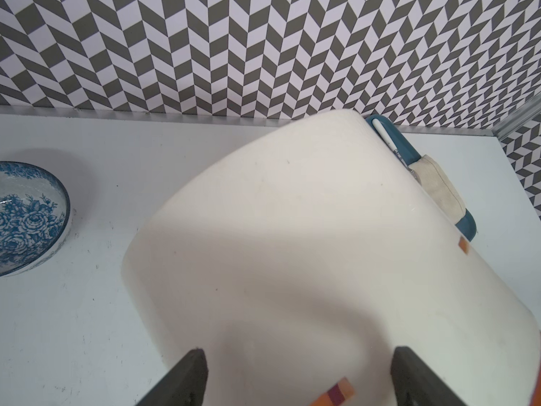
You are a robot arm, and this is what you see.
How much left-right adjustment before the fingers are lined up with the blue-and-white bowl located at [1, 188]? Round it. Probably 32 cm to the left.
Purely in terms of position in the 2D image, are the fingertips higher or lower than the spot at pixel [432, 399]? The fingertips are higher in the 2D image.
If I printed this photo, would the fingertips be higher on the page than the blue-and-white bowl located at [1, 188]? No.
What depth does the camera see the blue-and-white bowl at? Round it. Depth: 27 cm.
